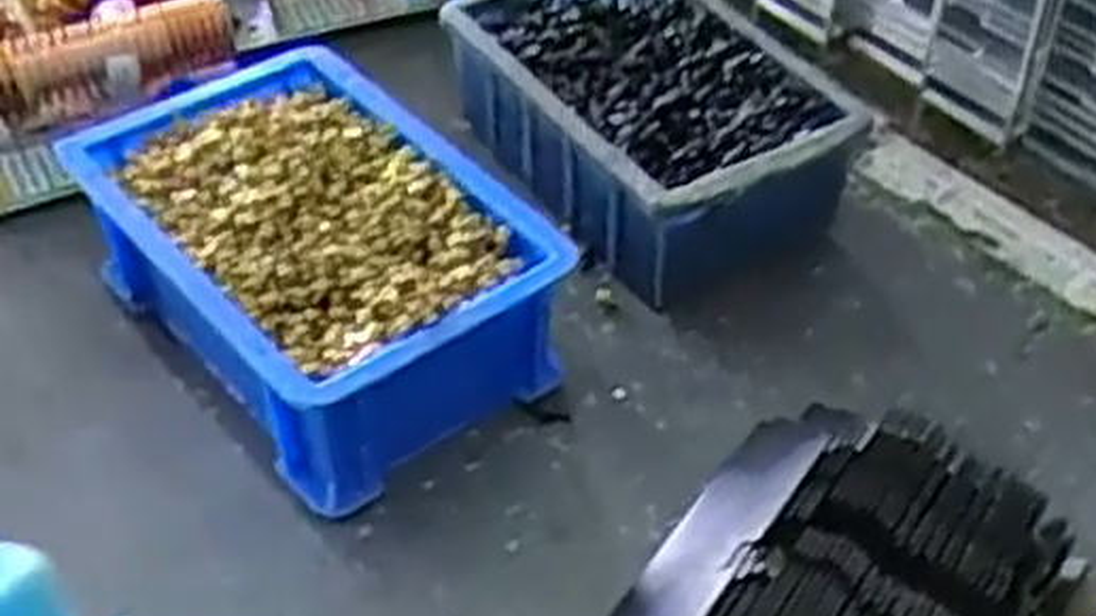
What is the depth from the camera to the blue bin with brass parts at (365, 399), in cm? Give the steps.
Opposite edges: (175, 95), (474, 421)
Actual span across the line of sight ≈ 14.0 cm
Span in the image = √((474 - 175)² + (421 - 95)²) = 442 px
Focal length ≈ 1360 px
Distance from the camera = focal length · actual span / span in the image = 1360 · 14.0 / 442 = 43.1 cm
